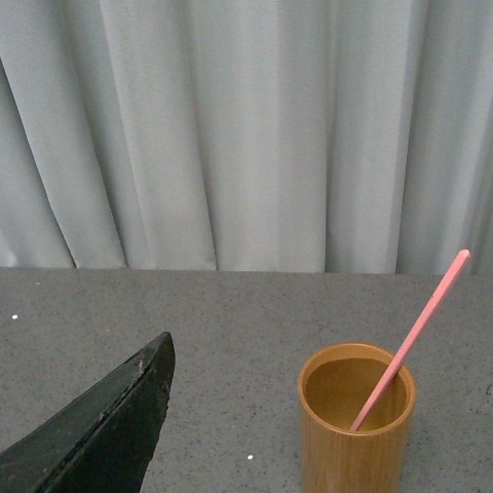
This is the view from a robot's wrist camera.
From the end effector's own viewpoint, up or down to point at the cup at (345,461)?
down
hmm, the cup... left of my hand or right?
right
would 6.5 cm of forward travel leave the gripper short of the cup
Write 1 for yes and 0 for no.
1
